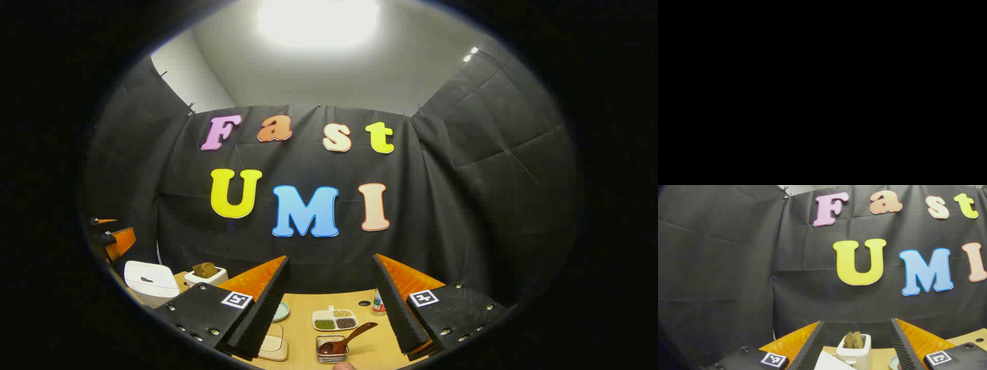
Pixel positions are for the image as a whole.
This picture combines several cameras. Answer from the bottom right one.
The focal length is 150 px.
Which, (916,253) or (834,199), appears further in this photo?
(834,199)

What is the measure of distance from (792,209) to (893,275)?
1111mm

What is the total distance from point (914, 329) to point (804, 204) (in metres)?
1.37

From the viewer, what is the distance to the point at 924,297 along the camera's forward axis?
0.68 m

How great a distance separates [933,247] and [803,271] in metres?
0.92

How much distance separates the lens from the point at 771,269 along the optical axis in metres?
1.20

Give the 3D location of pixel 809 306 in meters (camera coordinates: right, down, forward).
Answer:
(-0.096, 0.232, 0.997)

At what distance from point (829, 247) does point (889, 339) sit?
2.670ft

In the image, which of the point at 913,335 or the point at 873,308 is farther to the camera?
the point at 873,308

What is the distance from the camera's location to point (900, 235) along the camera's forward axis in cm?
77.8

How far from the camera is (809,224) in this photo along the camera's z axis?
43.38 inches

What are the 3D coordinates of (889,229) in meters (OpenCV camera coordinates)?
(0.428, -0.354, 0.814)

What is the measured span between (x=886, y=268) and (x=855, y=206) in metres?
0.60

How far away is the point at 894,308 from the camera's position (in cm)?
76.3

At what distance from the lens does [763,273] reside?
110.5 centimetres

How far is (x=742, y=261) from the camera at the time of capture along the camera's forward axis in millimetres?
926

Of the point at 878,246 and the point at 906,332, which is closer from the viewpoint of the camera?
the point at 906,332

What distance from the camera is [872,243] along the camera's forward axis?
848 millimetres

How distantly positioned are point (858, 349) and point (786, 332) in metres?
0.70

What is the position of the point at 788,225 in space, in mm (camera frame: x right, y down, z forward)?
(-329, -519, 1202)

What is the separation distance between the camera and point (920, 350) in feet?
0.26
